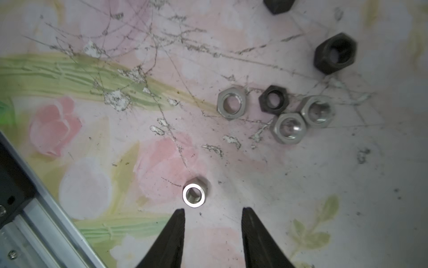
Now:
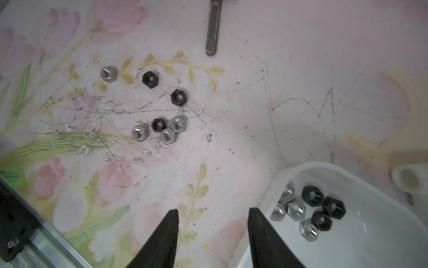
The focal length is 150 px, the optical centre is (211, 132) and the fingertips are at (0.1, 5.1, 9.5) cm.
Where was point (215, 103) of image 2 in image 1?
[402, 91]
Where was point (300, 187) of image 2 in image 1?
out of view
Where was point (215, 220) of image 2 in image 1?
out of view
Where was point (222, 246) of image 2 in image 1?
out of view
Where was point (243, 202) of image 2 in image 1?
out of view
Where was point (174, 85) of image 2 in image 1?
[324, 22]
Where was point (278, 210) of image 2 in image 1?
out of view
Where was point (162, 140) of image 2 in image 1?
[274, 131]
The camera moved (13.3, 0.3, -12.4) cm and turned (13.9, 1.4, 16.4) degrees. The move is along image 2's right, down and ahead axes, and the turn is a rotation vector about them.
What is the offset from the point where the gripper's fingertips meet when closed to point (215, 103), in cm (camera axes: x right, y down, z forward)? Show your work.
In image 1: (402, 91)
Lens distortion: small
With the camera's turn undone = (402, 91) rotated by (-13.9, -1.4, -16.4) degrees = (367, 82)
Shift in x = 367 - 215 = 152 px
Pixels from centre = 367 - 211 = 156 px
Depth = (focal length * move right - pixels from centre * move ahead) / shift = (150 * 13.3 - 156 * (-12.4)) / 152 = (1995 - (-1934.4)) / 152 = 3929.4 / 152 = 25.9 cm
Right of the camera ~ 0.6 cm
Down from the camera ~ -4.5 cm
Offset = (right, down, depth) - fingertips = (0.6, -4.5, 25.9) - (0.1, 5.1, 9.5) = (0.5, -9.6, 16.4) cm
Between the fingers? no
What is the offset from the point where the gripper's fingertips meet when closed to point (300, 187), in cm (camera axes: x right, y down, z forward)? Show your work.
In image 1: out of view, so can't triangulate
Estimated depth ~ 22.7 cm
Right of the camera ~ 13.4 cm
Down from the camera ~ 7.8 cm
Offset = (right, down, depth) - fingertips = (13.4, 7.8, 22.7) - (0.1, 5.1, 9.5) = (13.3, 2.7, 13.2) cm
Between the fingers? no
